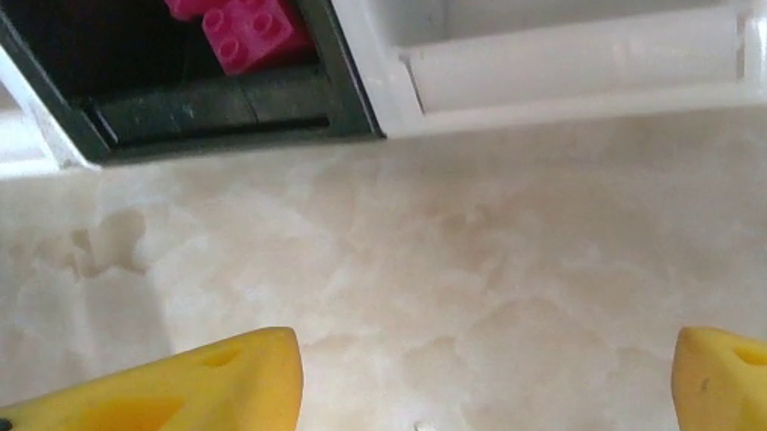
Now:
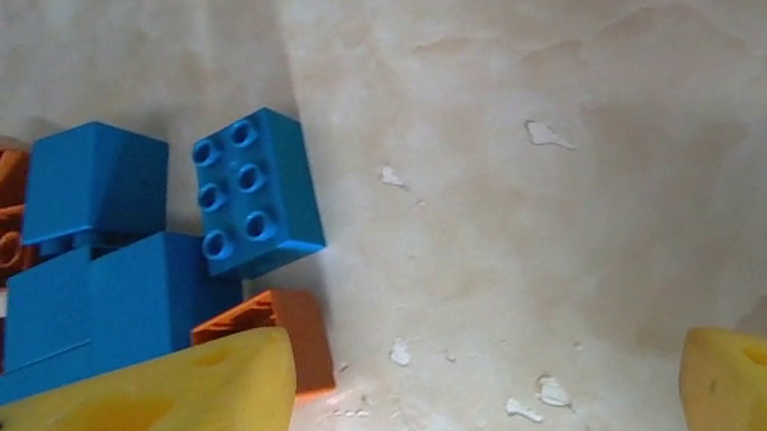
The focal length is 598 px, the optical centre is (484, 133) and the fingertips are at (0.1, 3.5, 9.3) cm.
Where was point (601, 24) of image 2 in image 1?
[471, 319]
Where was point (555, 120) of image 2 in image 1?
[441, 422]
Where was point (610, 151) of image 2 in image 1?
out of view
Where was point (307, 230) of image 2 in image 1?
out of view
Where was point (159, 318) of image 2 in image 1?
out of view
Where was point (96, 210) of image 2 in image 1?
out of view
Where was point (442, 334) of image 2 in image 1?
out of view
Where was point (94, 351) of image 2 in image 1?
out of view
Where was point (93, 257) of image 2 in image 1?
out of view
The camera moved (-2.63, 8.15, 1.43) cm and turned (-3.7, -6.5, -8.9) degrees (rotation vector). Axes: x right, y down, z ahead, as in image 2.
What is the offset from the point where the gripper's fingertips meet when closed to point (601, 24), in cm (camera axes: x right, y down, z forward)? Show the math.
In image 1: (471, 319)
Lens distortion: small
Without the rotation = (471, 319) rotated by (3.7, 6.5, 8.9) degrees = (513, 279)
Shift in y = 279 - 24 = 255 px
Pixels from centre = 279 - 133 = 146 px
Depth = (focal length × move down - pixels from centre × move ahead) / shift = (598 × 8.15 - 146 × 1.43) / 255 = (4873.7 - 208.78) / 255 = 4664.92 / 255 = 18.3 cm
Right of the camera = (x - centre x) × depth / focal length = (601 - 484) × 18.3 / 598 = 3.6 cm
Down from the camera = (y - centre y) × depth / focal length = (24 - 133) × 18.3 / 598 = -3.3 cm
From the fingertips = (right, down, depth) - fingertips = (3.6, -3.3, 18.3) - (0.1, 3.5, 9.3) = (3.5, -6.8, 9.0) cm
Would the fingertips close on that exact spot? no
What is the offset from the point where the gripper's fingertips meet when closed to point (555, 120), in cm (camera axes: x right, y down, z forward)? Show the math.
In image 1: (441, 422)
Lens distortion: small
Without the rotation = (441, 422) rotated by (3.7, 6.5, 8.9) degrees = (469, 370)
Shift in y = 370 - 120 = 250 px
Pixels from centre = 370 - 133 = 237 px
Depth = (focal length × move down - pixels from centre × move ahead) / shift = (598 × 8.15 - 237 × 1.43) / 250 = (4873.7 - 338.91) / 250 = 4534.79 / 250 = 18.1 cm
Right of the camera = (x - centre x) × depth / focal length = (555 - 484) × 18.1 / 598 = 2.1 cm
Down from the camera = (y - centre y) × depth / focal length = (120 - 133) × 18.1 / 598 = -0.4 cm
From the fingertips = (right, down, depth) - fingertips = (2.1, -0.4, 18.1) - (0.1, 3.5, 9.3) = (2.0, -3.9, 8.8) cm
Would the fingertips close on that exact spot? no
